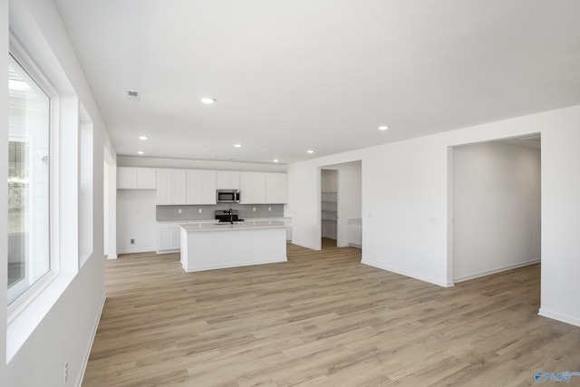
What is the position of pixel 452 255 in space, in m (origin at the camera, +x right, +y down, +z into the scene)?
(2.70, 1.02, 4.98)

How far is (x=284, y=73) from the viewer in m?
2.56

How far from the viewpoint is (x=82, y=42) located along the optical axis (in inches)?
80.4

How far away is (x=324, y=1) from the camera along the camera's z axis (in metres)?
1.59

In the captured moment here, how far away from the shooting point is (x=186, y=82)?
9.10 ft

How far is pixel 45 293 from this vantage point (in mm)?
1841

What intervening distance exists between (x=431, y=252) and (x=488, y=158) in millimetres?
2150

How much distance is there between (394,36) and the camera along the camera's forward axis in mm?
1952

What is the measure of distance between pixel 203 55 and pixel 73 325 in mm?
2194

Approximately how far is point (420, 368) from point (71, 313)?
275 cm

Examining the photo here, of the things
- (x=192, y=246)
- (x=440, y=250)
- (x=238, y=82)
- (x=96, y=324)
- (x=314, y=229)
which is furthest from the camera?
(x=314, y=229)

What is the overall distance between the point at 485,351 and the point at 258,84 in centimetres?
328

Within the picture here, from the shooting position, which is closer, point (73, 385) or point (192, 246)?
point (73, 385)

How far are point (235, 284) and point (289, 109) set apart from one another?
3026 millimetres

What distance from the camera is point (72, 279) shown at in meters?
2.16

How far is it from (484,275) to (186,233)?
5.68 m

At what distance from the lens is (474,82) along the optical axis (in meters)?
2.75

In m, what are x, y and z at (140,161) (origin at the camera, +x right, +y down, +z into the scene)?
(-3.97, -0.84, 7.93)

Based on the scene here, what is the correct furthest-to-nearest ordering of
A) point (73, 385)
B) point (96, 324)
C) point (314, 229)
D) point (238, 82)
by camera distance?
point (314, 229), point (96, 324), point (238, 82), point (73, 385)

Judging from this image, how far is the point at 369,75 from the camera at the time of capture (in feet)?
8.50

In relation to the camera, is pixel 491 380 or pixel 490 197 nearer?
pixel 491 380

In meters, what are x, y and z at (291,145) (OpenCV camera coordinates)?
(0.03, -0.99, 6.15)

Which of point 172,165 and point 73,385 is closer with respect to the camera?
point 73,385
